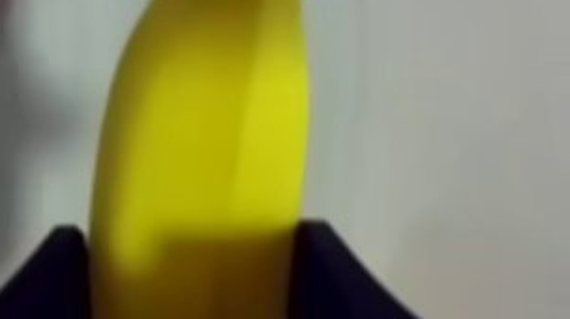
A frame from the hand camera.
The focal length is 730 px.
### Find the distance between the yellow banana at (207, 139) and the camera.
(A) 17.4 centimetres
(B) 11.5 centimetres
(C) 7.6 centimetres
(B) 11.5 centimetres

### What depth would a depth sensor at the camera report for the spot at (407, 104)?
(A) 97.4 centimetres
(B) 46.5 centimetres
(B) 46.5 centimetres

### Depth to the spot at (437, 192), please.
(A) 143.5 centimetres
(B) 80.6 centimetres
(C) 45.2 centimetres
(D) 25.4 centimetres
(C) 45.2 centimetres

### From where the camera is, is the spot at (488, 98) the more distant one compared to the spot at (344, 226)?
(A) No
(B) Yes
(A) No

